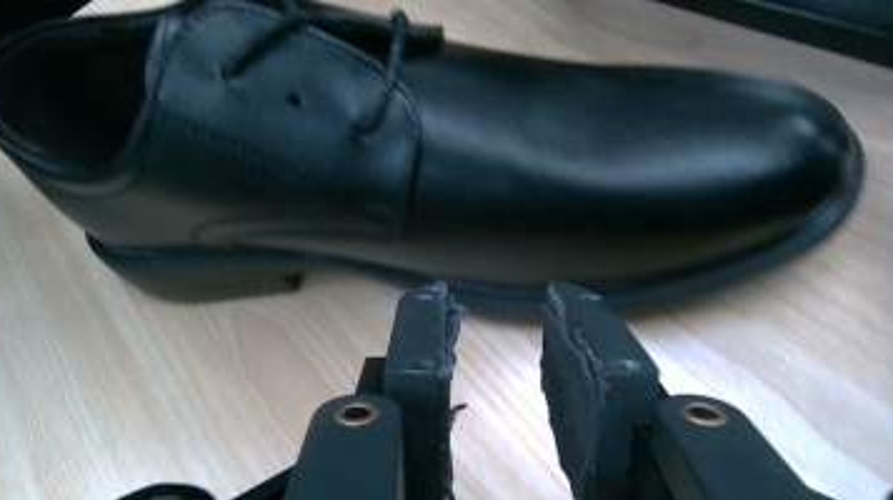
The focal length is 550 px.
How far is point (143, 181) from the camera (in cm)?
15.6
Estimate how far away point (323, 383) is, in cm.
20.4
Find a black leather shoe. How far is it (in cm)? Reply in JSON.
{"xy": [261, 143], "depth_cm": 15.0}
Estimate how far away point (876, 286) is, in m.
0.17
